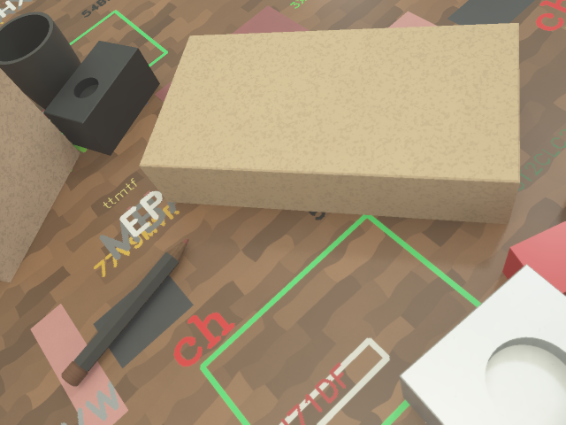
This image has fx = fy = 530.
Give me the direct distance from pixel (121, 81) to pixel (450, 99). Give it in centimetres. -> 20.9 centimeters
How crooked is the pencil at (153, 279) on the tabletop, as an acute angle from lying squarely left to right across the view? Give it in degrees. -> 52°
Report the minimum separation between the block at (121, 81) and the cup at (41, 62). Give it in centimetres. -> 0.6 centimeters
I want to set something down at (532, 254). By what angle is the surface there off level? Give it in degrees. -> 0°
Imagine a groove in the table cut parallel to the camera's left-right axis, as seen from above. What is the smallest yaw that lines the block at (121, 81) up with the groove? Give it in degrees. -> 64°
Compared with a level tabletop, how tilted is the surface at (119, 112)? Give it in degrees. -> 90°
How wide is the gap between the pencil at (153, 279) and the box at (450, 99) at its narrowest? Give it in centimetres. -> 2.5 centimeters
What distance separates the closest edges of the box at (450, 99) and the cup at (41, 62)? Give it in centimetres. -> 8.6 centimeters
